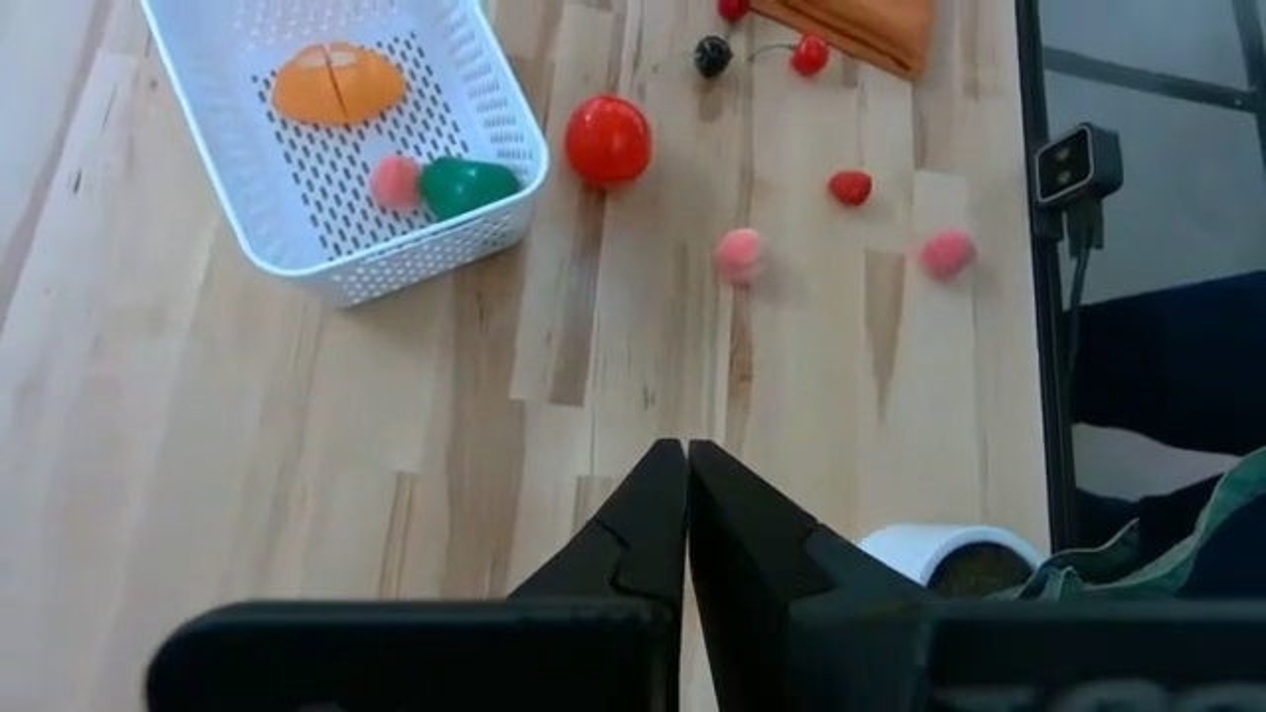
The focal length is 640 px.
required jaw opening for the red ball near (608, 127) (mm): 52
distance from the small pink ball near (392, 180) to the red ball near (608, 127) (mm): 129
